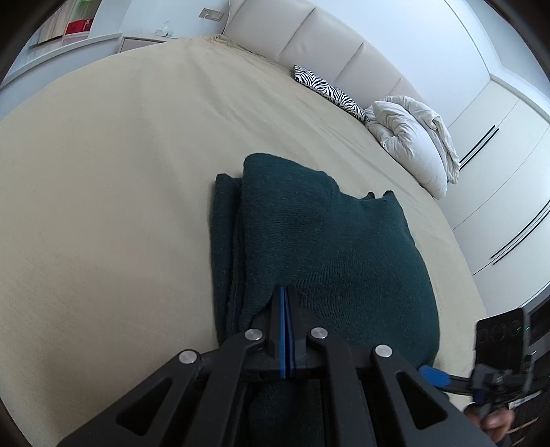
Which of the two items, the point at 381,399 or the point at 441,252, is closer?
the point at 381,399

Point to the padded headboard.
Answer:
(327,41)

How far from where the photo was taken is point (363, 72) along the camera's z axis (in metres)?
1.164

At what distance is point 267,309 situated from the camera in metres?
0.096

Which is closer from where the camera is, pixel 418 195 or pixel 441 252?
pixel 441 252

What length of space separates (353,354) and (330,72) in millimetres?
1726

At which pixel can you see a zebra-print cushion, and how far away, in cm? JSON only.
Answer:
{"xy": [330, 89], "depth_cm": 108.2}

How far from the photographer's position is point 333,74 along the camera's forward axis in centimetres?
118.9

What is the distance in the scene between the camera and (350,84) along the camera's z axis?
1.245 meters

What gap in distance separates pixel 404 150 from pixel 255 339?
3.945 ft

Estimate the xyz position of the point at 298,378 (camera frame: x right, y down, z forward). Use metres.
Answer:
(0.009, 0.049, 0.063)

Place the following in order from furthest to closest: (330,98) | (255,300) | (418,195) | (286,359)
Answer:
1. (330,98)
2. (418,195)
3. (255,300)
4. (286,359)

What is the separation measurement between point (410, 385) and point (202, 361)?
2.76 inches

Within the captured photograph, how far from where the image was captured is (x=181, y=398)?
4.4 cm

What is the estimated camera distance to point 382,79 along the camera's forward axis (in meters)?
1.195

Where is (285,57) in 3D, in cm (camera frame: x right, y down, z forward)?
(7.8, -126.5, 108.9)

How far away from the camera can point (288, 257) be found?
0.116 meters

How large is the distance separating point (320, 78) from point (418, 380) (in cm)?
150.8

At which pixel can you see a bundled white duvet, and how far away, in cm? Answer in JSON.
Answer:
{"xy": [413, 141], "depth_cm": 86.2}

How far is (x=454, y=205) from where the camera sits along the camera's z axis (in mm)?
1521

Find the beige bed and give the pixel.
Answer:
(120, 172)

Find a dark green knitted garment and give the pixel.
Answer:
[330, 241]
